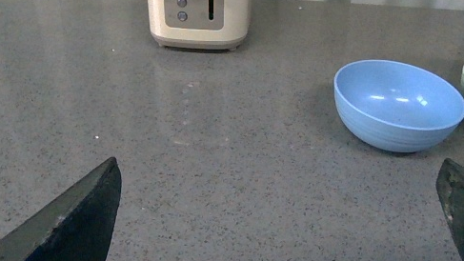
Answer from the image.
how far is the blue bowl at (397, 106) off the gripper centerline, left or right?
Right 178 millimeters.
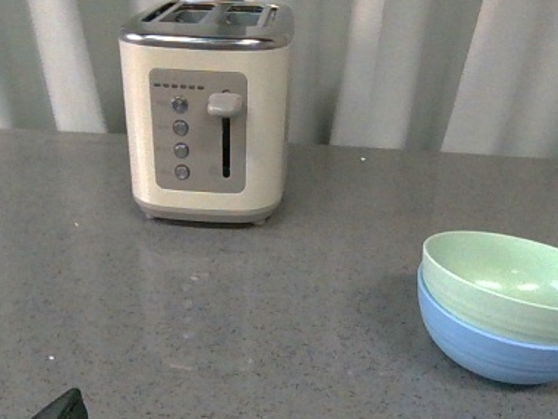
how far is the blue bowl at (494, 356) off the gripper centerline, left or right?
Right 131 millimeters.
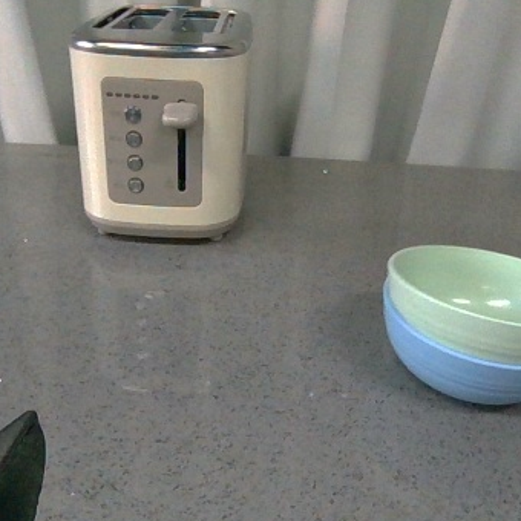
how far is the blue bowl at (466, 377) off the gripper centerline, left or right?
Right 130 millimeters.
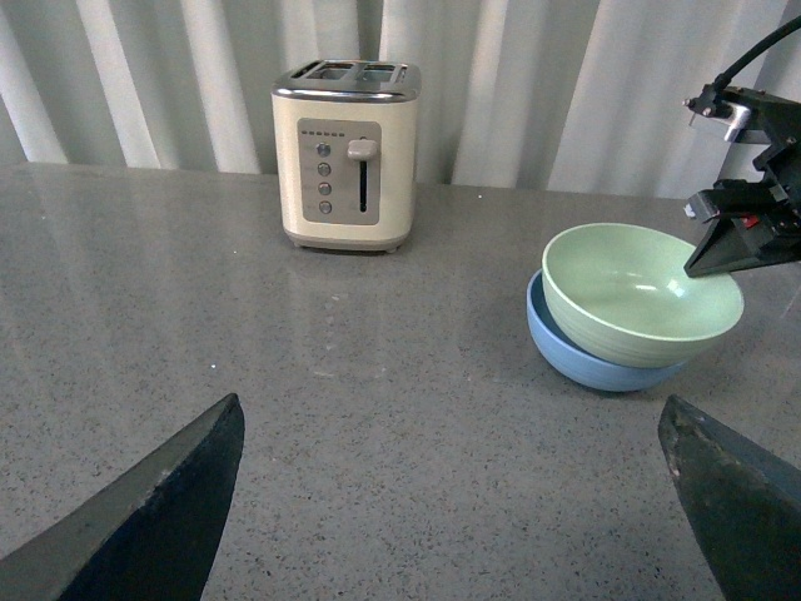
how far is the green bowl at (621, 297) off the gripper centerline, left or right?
Right 185 millimeters.
